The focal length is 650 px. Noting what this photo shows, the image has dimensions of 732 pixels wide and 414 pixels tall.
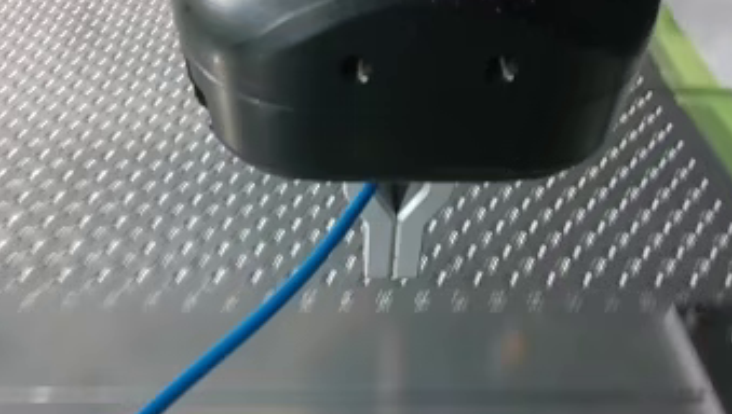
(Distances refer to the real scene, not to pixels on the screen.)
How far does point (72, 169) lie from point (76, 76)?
0.110 metres

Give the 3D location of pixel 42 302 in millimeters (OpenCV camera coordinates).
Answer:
(-163, 48, 324)

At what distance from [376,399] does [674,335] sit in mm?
157

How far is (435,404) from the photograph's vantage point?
0.975ft

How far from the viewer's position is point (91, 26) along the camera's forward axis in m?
0.535

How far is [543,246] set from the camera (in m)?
0.377

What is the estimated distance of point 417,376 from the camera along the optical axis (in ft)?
1.010

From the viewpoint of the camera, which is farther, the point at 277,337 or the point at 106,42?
the point at 106,42

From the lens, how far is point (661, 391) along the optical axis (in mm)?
311

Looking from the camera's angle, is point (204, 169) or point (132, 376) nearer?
point (132, 376)

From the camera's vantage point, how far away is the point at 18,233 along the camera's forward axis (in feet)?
1.177

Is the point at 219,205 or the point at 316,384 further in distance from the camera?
the point at 219,205

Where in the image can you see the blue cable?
[234,337]

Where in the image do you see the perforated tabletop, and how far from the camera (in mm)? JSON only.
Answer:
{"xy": [42, 167], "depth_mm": 402}

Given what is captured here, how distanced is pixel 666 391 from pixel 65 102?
1.350ft

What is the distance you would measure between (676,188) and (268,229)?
0.258 meters

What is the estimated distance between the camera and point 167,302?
0.330 m

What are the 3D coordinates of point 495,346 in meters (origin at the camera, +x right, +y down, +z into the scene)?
(0.064, 0.069, 0.324)

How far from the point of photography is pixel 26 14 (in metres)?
0.543
